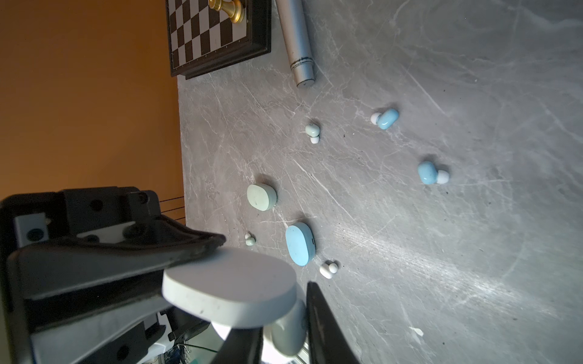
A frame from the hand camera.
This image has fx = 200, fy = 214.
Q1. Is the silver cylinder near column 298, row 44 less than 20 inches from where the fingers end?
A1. yes

